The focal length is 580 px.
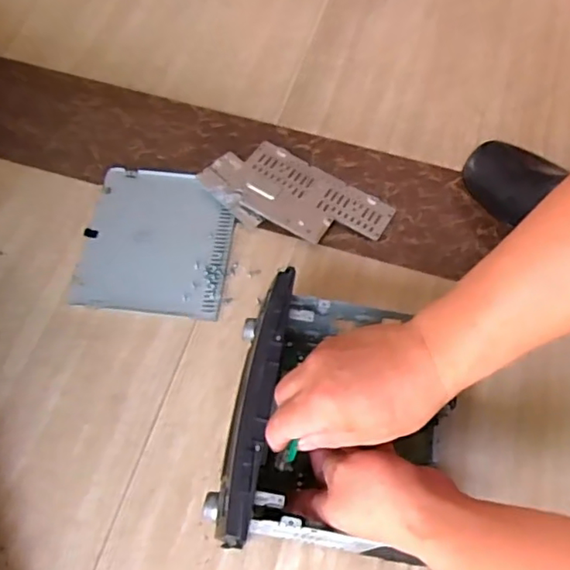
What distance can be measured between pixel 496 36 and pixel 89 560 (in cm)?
82.3

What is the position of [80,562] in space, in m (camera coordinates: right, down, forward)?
(-0.172, 0.234, 0.491)

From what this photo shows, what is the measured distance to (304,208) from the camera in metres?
0.650

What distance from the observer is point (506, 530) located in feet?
1.035

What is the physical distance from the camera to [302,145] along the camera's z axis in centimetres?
70.7

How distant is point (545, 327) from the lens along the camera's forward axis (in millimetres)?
327

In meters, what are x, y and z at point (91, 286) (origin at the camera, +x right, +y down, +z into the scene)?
(-0.202, 0.002, 0.610)

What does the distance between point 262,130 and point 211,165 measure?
3.46 inches

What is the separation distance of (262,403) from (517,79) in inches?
23.92

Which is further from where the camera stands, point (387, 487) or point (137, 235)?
point (137, 235)

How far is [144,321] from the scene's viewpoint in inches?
23.29

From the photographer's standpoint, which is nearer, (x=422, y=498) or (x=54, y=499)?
(x=422, y=498)

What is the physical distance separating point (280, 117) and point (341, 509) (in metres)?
0.493

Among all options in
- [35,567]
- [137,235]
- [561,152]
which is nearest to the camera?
[35,567]

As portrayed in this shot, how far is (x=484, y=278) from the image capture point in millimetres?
341

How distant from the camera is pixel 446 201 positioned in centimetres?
67.5

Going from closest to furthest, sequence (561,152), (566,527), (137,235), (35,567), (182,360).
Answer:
(566,527), (35,567), (182,360), (137,235), (561,152)

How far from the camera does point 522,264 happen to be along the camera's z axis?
32.8 cm

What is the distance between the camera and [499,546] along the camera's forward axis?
309mm

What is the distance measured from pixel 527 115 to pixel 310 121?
0.926 ft

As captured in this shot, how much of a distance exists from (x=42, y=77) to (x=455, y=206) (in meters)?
0.549

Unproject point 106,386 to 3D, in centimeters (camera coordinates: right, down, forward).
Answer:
(-17.2, 9.8, 56.3)

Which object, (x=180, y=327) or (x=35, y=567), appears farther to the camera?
(x=180, y=327)
